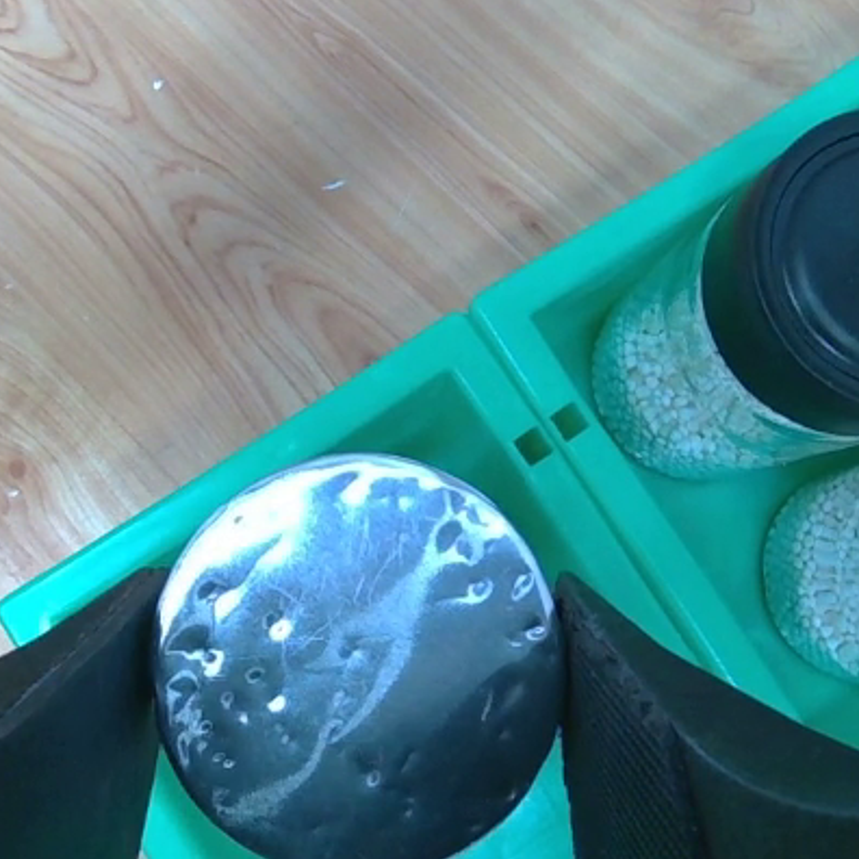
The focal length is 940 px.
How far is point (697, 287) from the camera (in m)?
0.20
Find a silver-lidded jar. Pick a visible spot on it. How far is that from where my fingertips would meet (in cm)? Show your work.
Where the fingertips would meet: at (357, 594), depth ≈ 14.9 cm
Silver-lidded jar: at (354, 662), depth ≈ 12.1 cm
Forward = object depth - fingertip depth = 12.1 - 14.9 = -2.8 cm
Right of the fingertips ≈ 0.1 cm
Down from the fingertips ≈ 0.5 cm
Total distance = sqrt(forward^2 + right^2 + down^2) = sqrt((-2.8)^2 + 0.1^2 + 0.5^2) = 2.8 cm
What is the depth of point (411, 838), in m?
0.12
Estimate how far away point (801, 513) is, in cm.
26.6
